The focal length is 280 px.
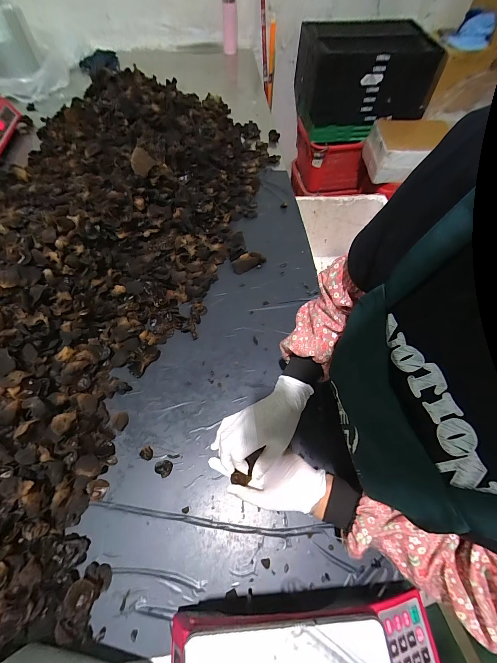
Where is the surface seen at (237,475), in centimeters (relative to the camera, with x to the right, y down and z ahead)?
(-1.7, 21.2, 40.8)

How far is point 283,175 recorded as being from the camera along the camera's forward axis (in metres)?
0.908

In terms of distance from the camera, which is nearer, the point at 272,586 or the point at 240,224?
the point at 272,586

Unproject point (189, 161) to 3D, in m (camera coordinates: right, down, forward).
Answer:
(-0.155, -0.446, 0.728)

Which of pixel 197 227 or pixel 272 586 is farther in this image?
pixel 197 227

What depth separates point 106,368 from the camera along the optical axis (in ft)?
1.866

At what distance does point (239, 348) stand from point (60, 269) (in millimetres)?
378

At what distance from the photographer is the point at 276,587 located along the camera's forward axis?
0.406 meters

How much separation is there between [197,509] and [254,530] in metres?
0.097

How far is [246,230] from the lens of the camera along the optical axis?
0.747 meters

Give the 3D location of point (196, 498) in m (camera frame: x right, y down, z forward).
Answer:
(-0.086, 0.277, 0.458)

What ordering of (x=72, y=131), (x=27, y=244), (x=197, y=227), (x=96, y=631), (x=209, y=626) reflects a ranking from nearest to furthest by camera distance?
(x=209, y=626) → (x=96, y=631) → (x=27, y=244) → (x=197, y=227) → (x=72, y=131)

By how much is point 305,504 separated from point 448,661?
1191mm

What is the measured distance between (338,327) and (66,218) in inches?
21.85

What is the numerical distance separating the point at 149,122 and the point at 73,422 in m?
0.753

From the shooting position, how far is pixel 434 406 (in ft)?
0.773

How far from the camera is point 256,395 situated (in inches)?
21.42

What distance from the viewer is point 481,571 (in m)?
0.283

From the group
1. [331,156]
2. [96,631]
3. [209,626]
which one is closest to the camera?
[209,626]

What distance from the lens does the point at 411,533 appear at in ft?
1.075

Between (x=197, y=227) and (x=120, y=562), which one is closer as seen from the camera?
(x=120, y=562)

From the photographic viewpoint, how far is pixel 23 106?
1184mm

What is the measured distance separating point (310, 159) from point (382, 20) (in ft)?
2.144
